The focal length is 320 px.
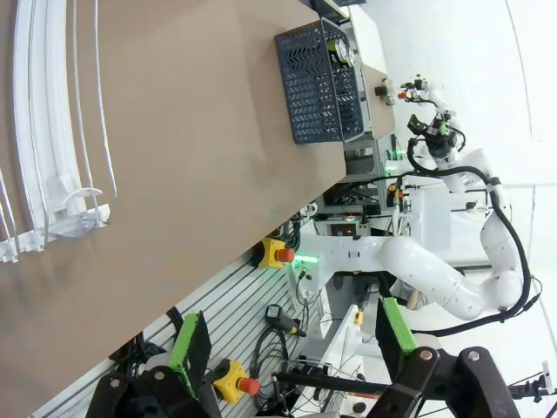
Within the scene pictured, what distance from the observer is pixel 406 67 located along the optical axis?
3.422 m

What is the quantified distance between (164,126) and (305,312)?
0.848m

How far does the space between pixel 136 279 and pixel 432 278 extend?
729 mm

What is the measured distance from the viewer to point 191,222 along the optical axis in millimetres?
457

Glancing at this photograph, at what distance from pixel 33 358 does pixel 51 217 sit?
0.153 metres

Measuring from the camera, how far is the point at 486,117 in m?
3.090

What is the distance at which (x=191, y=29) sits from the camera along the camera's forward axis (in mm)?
443

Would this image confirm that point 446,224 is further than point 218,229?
Yes

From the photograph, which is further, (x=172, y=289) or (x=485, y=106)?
(x=485, y=106)

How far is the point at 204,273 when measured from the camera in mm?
479

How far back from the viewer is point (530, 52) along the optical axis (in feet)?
8.275

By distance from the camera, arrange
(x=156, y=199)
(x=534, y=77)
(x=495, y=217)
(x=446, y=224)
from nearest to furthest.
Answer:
(x=156, y=199) → (x=495, y=217) → (x=446, y=224) → (x=534, y=77)

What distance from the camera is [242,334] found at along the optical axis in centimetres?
77.5

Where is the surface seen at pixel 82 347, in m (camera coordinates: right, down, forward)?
(-0.224, 0.152, 0.288)

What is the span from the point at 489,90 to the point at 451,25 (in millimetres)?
912

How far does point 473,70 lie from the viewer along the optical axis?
300.5 centimetres

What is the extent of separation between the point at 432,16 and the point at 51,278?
14.054ft

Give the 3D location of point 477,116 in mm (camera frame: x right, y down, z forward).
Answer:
(2379, -1173, 3150)

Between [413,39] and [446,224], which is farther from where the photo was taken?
[413,39]

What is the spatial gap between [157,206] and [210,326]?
377 millimetres

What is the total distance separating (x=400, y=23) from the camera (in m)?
3.272

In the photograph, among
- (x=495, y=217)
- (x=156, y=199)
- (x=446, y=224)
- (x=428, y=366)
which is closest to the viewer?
(x=428, y=366)

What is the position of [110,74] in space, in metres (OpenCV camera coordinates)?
(-0.209, -0.173, 0.326)
